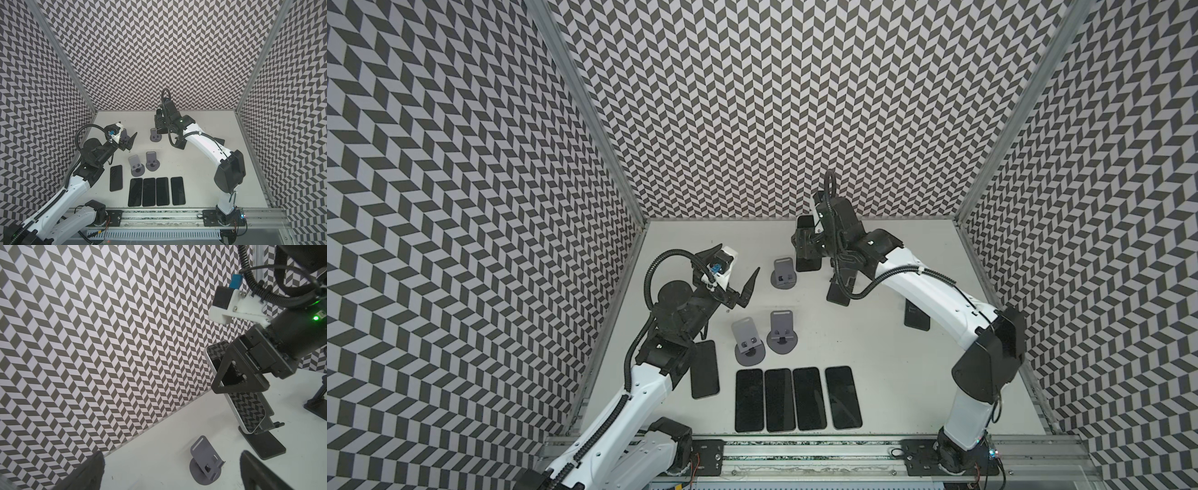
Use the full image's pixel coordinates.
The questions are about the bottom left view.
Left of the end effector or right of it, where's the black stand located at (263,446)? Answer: Right
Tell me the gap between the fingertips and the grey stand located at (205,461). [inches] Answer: 11.9 in
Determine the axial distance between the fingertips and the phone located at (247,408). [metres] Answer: 0.115 m
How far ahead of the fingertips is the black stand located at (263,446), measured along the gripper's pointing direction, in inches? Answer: 7.4 in
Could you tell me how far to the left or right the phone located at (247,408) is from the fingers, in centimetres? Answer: Right: 13.0 cm
